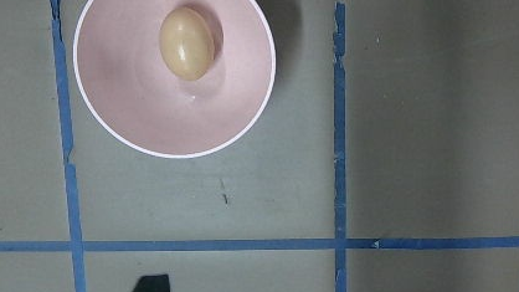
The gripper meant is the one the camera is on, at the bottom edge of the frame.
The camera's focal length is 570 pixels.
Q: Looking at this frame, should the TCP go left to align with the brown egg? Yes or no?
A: Yes.
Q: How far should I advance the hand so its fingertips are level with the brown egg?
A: 0.302 m ahead.
